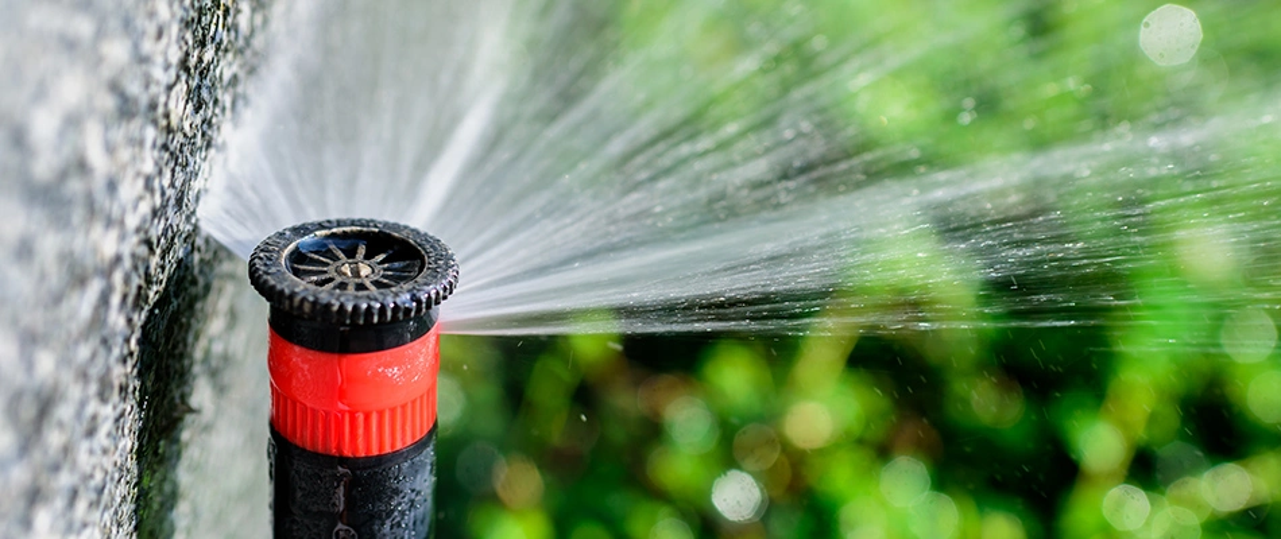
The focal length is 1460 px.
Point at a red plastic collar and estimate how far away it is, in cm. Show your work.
Position in the image: (353, 396)
Edge pixels: (271, 399), (434, 394)
Apparent span = sqrt((434 - 271)^2 + (399 - 394)^2) = 163 px
Actual span ≈ 2.3 cm
Depth = focal length * actual span / apparent span = 1460 * 2.3 / 163 = 20.6 cm
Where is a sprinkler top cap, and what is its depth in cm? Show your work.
Position in the image: (352, 272)
Edge pixels: (250, 270), (457, 275)
Apparent span = sqrt((457 - 250)^2 + (275 - 270)^2) = 207 px
Actual span ≈ 2.9 cm
Depth = focal length * actual span / apparent span = 1460 * 2.9 / 207 = 20.5 cm
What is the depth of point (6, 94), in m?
0.157
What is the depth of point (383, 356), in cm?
20.1
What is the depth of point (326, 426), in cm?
20.7
